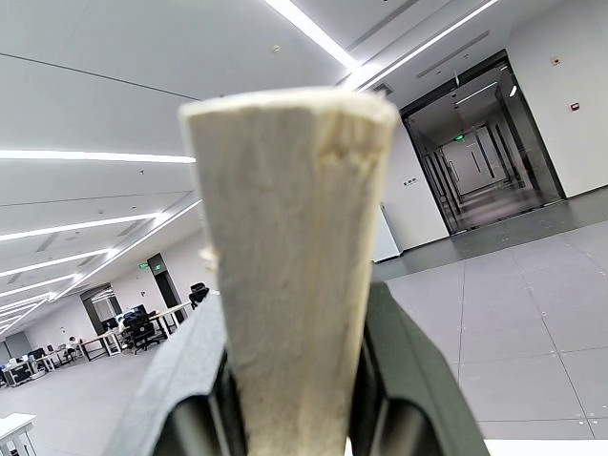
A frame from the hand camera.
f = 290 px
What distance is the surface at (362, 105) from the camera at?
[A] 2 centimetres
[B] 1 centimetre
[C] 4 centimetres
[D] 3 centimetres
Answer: C
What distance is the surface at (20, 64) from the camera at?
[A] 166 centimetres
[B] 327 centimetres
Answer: A
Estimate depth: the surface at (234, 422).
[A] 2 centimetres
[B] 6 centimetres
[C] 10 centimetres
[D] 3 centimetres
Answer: B
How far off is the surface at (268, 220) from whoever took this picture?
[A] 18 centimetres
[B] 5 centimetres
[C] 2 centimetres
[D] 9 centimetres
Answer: B
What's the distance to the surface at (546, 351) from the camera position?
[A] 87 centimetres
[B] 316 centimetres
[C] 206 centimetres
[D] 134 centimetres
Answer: D
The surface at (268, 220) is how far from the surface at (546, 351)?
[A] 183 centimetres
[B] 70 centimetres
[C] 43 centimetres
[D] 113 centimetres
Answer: A
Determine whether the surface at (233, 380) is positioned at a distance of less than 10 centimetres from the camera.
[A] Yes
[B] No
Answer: A
